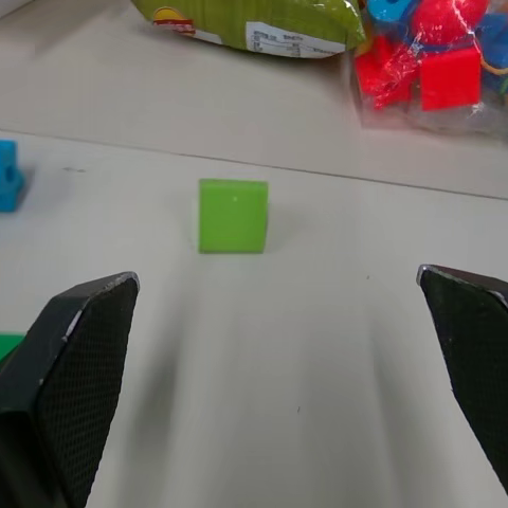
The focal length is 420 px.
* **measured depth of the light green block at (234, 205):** 18 cm
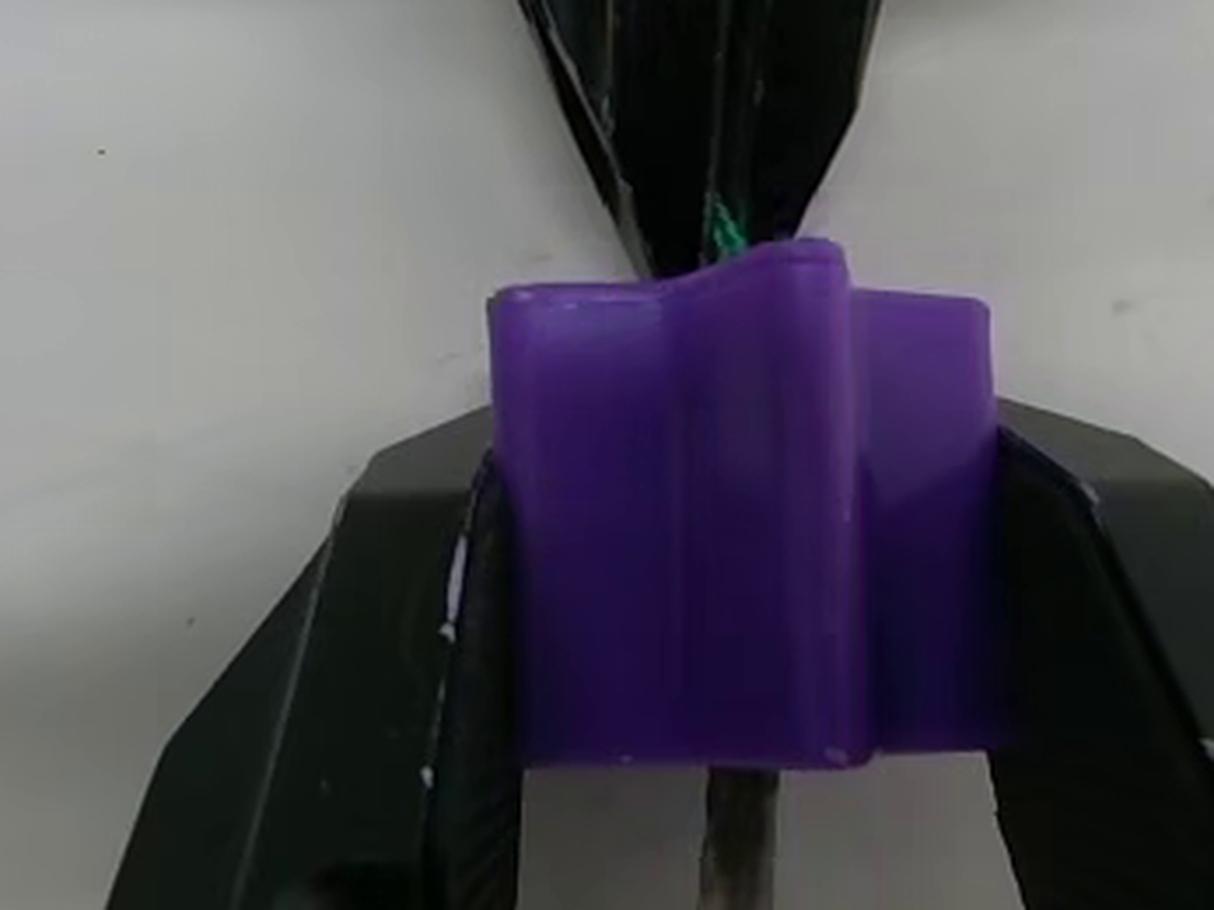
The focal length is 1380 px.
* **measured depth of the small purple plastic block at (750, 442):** 8 cm
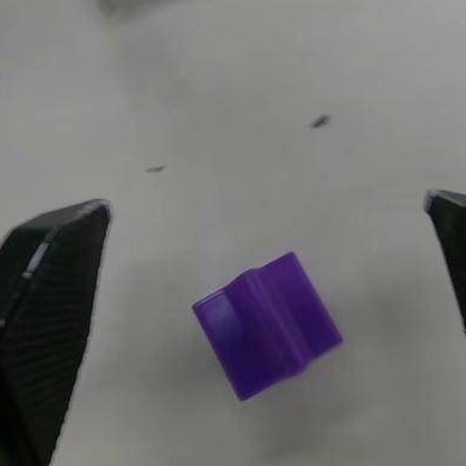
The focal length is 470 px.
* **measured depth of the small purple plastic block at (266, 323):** 11 cm
